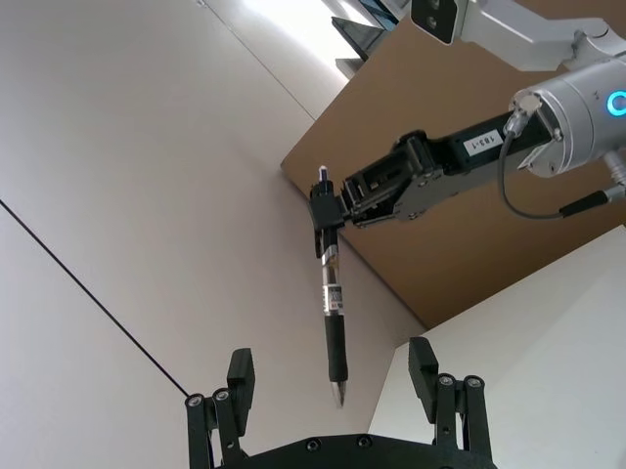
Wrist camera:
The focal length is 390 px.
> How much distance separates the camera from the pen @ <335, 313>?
roughly 23.2 cm
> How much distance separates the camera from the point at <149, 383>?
roughly 50.7 cm
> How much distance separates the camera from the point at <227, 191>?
roughly 79.8 cm
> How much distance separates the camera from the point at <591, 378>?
roughly 44.2 cm
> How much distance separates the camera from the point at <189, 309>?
roughly 60.6 cm
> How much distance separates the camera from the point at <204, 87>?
roughly 93.0 cm
